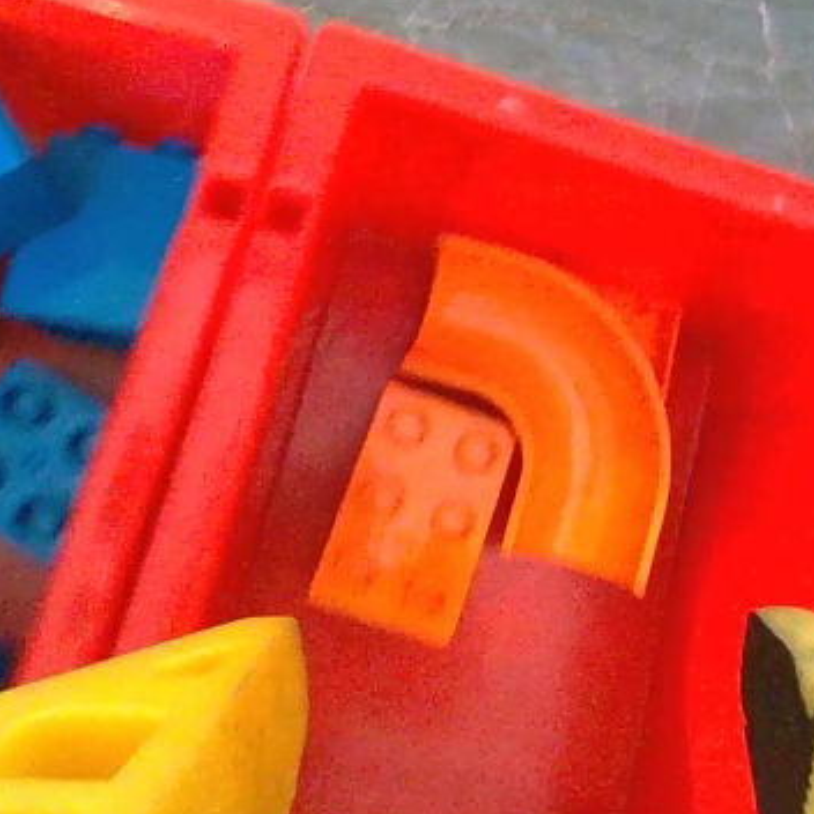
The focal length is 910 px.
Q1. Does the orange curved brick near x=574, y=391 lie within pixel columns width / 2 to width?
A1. yes

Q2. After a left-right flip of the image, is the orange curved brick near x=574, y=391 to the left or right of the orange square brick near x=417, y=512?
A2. left

